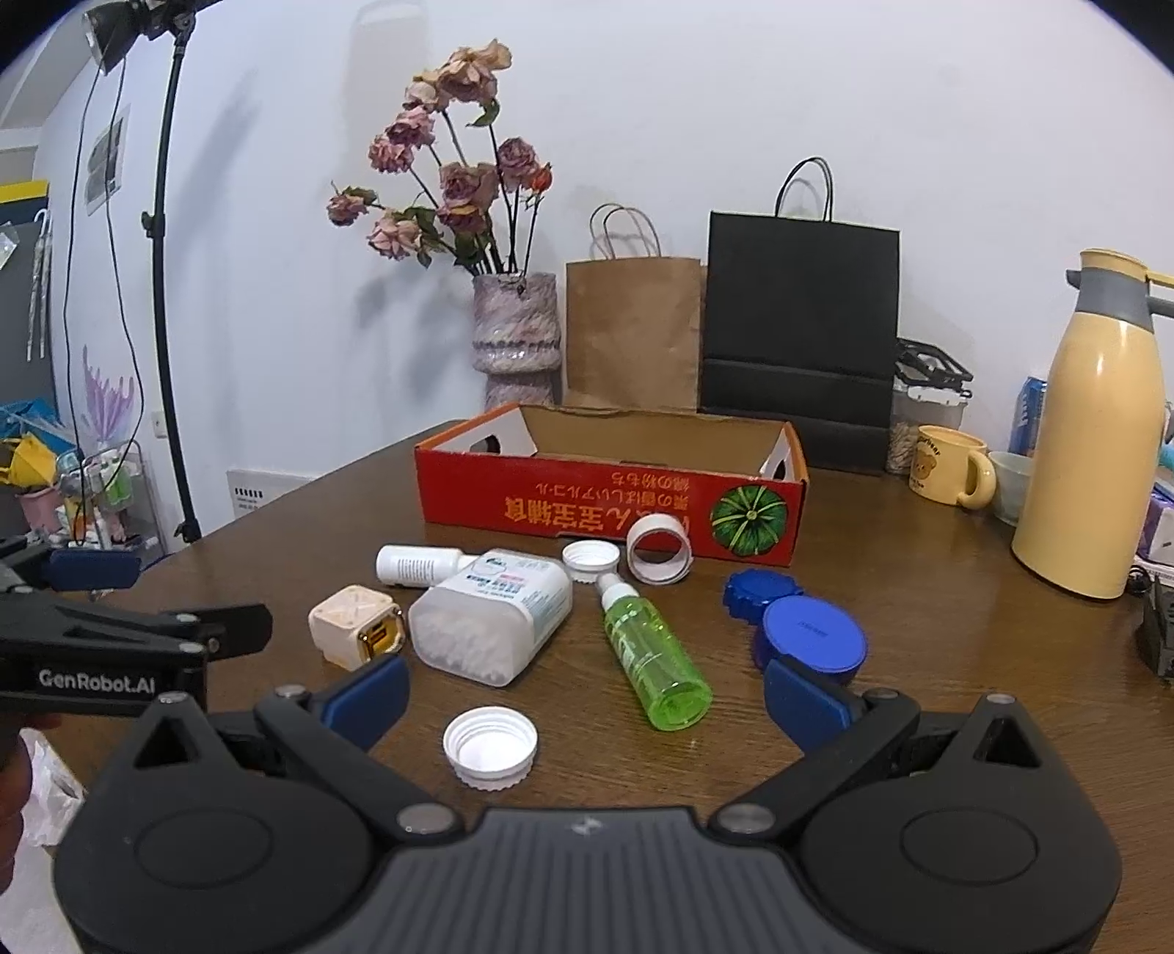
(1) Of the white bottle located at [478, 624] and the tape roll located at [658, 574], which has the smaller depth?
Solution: the white bottle
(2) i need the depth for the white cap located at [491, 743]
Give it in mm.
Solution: 230 mm
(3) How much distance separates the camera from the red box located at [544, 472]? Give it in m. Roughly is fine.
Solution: 0.44 m
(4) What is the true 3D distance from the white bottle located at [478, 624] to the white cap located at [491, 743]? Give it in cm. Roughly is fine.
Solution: 7 cm
